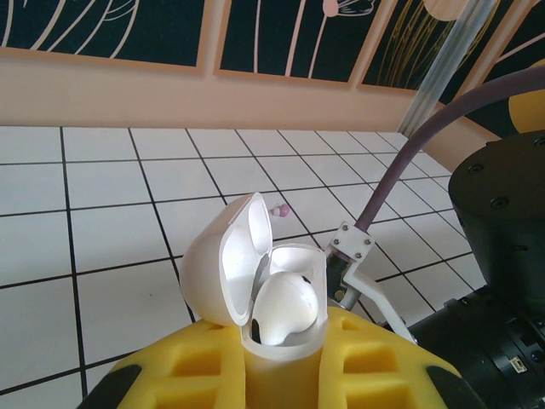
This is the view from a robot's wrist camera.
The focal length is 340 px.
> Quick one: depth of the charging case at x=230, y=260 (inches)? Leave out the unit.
3.2
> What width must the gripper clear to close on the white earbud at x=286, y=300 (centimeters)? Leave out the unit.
1.5
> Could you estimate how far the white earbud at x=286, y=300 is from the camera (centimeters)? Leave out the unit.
7.7
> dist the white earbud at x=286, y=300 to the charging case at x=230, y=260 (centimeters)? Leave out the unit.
1.6
